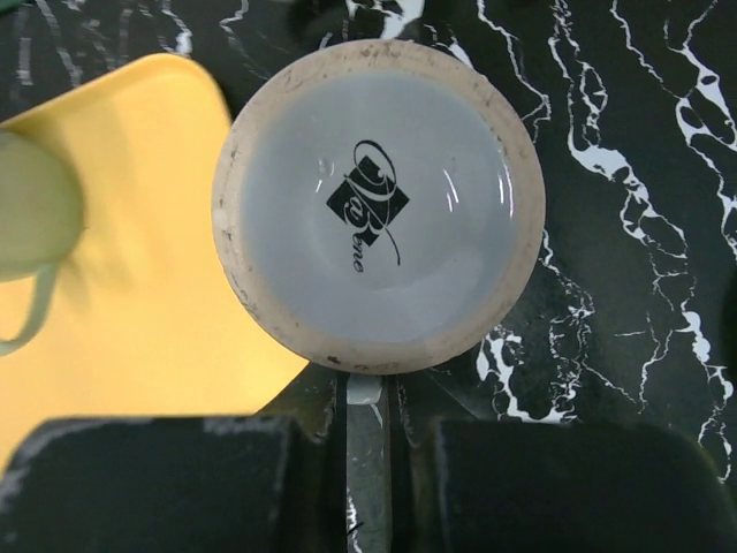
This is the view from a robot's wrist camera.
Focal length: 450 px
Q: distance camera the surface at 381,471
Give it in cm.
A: 26.6 centimeters
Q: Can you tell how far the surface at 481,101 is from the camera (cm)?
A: 8.5 centimeters
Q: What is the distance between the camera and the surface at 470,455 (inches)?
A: 1.4 inches
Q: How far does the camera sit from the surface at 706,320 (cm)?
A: 23.9 centimeters
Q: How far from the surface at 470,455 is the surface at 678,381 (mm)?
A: 266 millimeters
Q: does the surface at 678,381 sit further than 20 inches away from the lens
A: No
